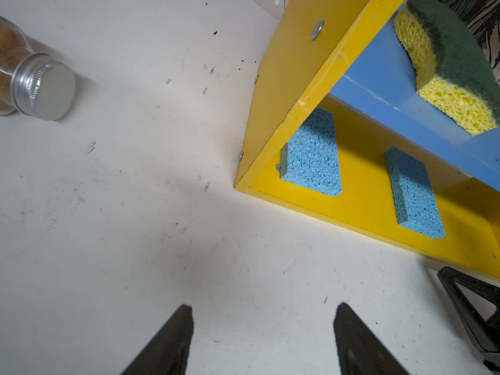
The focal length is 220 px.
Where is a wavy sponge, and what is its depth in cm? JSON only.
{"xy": [455, 81], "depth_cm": 13.5}
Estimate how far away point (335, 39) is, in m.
0.105
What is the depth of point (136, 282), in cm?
15.9
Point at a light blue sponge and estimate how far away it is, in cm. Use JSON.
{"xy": [413, 192], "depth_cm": 31.4}
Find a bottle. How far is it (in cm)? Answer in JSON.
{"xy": [9, 78], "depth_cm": 14.0}
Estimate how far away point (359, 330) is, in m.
0.076
